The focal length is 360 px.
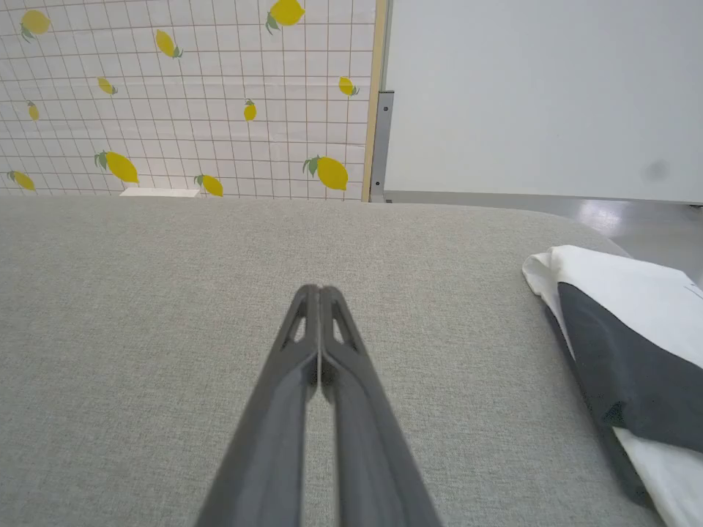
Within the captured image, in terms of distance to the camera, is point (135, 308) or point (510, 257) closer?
point (135, 308)

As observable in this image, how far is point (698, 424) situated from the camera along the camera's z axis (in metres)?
0.210

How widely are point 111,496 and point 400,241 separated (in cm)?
31.8

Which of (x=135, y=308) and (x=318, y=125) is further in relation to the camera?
(x=318, y=125)

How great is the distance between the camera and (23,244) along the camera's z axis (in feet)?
1.123

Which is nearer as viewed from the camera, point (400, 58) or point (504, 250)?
point (504, 250)

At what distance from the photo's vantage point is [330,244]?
14.74 inches

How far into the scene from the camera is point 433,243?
0.393m

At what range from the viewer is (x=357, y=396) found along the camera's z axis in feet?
0.234

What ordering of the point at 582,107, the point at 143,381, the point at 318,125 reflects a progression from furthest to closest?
the point at 582,107, the point at 318,125, the point at 143,381

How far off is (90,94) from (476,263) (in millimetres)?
1013

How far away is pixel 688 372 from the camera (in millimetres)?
237

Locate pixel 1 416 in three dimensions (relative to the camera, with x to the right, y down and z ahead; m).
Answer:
(-0.224, 0.099, 0.198)

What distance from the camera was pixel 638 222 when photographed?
4.035 ft

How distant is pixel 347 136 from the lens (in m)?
0.904

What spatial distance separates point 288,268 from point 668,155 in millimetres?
1275

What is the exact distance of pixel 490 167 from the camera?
44.49 inches

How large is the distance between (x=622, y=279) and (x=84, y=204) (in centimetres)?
59.2

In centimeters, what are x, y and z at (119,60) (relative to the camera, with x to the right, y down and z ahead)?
(-55.5, -49.1, 78.7)

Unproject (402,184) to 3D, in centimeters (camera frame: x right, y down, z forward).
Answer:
(15.7, -24.6, 116.2)

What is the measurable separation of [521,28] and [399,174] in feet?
1.509

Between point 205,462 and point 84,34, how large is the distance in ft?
3.332

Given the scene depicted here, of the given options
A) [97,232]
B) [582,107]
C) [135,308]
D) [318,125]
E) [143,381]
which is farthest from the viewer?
[582,107]
